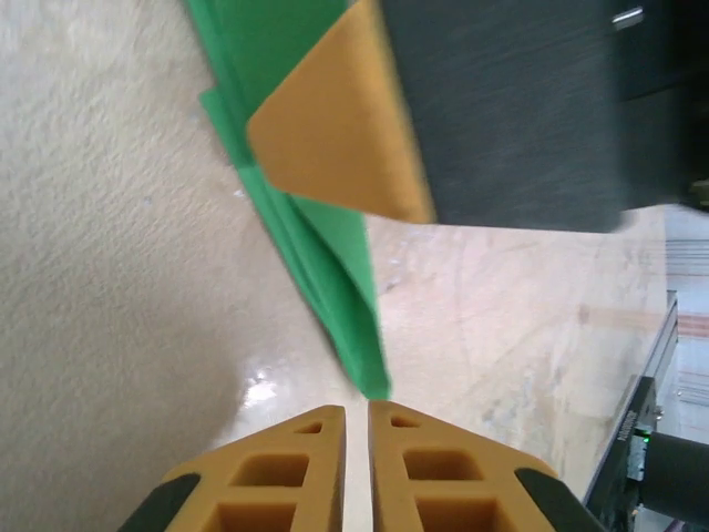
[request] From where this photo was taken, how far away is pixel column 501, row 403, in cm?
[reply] It's roughly 20.0 cm from the lens.
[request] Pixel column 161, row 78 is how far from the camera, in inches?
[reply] Close to 3.4 in.
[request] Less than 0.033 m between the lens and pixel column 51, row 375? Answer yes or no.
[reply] No
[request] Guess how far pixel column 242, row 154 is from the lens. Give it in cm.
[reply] 9.8 cm or so.
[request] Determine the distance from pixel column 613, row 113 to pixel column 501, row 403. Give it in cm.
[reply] My estimate is 16.5 cm.
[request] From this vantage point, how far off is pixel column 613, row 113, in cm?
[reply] Looks like 6.4 cm.
